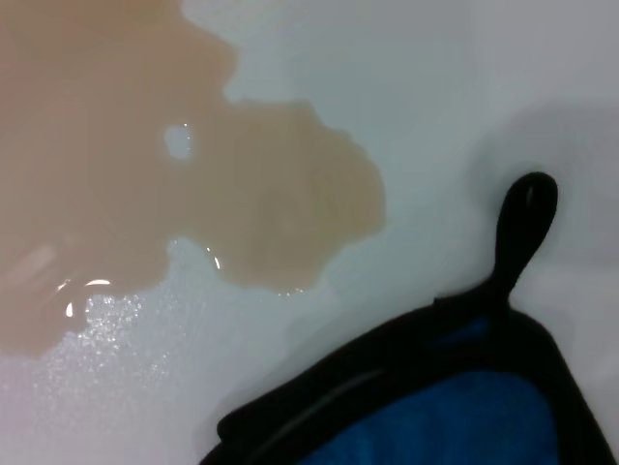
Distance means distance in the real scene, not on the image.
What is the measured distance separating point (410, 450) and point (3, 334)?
138 millimetres

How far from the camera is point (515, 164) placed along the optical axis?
0.200 meters

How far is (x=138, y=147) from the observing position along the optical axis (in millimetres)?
194

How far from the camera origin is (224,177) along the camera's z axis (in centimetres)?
19.5

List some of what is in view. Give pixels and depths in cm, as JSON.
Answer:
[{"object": "stains", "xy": [126, 173], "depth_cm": 19.4}]

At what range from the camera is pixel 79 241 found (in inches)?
7.60

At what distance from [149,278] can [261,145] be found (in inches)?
2.27

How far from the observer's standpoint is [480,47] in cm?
20.0

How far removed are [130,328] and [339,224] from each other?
77mm

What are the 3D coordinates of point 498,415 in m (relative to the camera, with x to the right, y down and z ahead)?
(0.060, 0.060, 0.196)

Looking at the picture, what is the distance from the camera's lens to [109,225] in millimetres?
193

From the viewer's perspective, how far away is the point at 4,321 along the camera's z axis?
0.192m

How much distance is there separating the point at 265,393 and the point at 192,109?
0.319 feet

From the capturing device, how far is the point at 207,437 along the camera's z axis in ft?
0.639

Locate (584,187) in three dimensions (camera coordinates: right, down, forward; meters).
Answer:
(0.091, -0.016, 0.201)
